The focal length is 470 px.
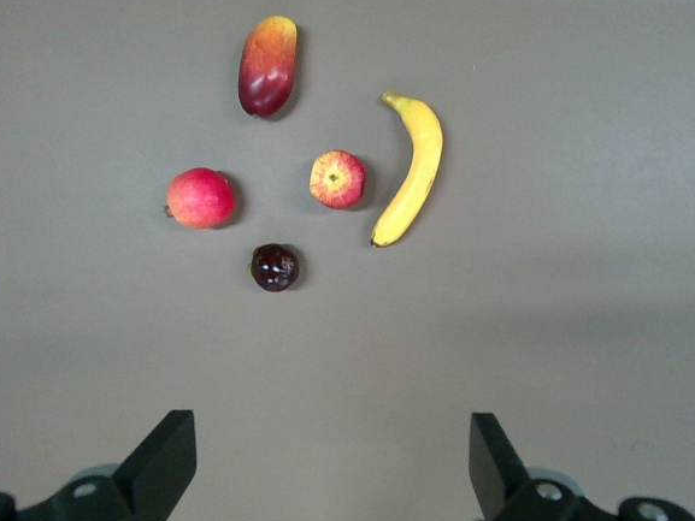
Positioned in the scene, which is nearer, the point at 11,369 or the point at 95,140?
the point at 95,140

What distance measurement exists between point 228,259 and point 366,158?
0.747 feet

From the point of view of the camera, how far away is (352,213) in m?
0.607

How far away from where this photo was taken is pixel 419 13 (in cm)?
57.5

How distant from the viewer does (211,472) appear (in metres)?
0.661

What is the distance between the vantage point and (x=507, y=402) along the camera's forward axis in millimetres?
605

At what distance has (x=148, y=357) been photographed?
2.151 ft

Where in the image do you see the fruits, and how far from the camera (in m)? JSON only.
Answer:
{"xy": [275, 268], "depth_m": 0.573}

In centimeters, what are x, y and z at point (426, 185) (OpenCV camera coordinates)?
(9.5, -8.9, 55.7)

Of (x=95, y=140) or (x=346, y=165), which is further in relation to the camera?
(x=95, y=140)

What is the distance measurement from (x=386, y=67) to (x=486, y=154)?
16.7 cm

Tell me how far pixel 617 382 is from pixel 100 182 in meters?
0.733

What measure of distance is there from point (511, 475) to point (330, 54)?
1.888ft

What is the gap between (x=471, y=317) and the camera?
1.970 ft

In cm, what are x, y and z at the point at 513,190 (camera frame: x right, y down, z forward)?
(20.9, -8.8, 58.1)

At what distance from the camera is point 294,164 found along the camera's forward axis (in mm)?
609

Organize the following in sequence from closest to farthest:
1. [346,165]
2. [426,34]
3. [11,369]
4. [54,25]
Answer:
[346,165] → [426,34] → [54,25] → [11,369]

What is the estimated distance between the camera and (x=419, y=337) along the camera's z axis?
2.002 ft
